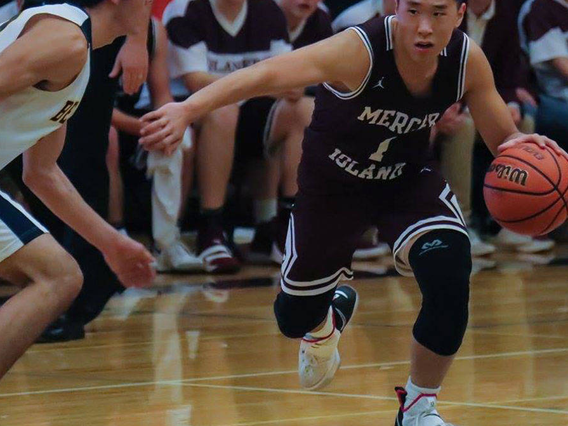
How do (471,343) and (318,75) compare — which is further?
(471,343)

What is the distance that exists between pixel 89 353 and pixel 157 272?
15.8ft

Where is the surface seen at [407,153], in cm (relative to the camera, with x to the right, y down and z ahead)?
(38, -18, 906)

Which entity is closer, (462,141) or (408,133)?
(408,133)

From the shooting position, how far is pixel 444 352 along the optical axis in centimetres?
842

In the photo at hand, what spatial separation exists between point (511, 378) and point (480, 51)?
5.66 ft

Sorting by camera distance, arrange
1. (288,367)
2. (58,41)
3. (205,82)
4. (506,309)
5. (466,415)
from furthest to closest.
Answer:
(205,82), (506,309), (288,367), (466,415), (58,41)

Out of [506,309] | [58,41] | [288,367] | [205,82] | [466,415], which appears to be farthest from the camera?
[205,82]

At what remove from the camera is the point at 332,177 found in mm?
9226

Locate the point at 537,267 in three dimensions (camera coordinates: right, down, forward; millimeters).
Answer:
(1424, 307, 16657)

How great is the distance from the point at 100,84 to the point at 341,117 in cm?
237

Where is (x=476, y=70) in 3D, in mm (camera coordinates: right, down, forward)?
(578, -426, 8871)

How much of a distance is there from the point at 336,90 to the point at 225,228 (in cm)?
947

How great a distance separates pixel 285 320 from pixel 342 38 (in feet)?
4.36

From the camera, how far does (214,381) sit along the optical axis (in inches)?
406

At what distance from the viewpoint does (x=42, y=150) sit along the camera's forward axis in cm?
836

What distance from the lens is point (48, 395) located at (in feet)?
32.3

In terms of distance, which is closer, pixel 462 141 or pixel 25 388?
pixel 25 388

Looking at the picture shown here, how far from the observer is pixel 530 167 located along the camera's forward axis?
8.69 meters

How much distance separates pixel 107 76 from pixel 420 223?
279 centimetres

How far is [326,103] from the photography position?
30.4ft

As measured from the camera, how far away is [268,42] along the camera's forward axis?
1709cm

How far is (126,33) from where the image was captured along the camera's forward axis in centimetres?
847
